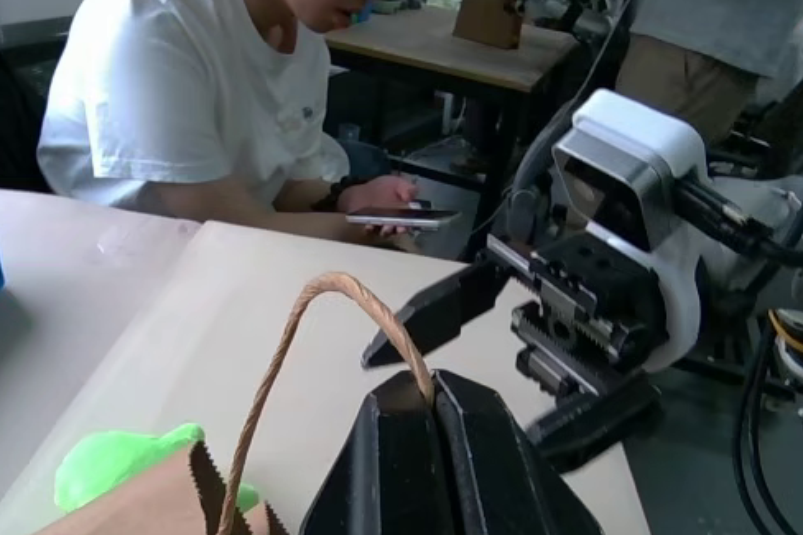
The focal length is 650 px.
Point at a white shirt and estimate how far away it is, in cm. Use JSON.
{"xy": [168, 91], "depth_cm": 72.2}
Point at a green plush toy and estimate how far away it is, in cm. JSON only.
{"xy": [102, 461], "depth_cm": 30.1}
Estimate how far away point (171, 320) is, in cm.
49.8
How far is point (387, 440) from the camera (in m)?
0.072
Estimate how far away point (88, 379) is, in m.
0.429
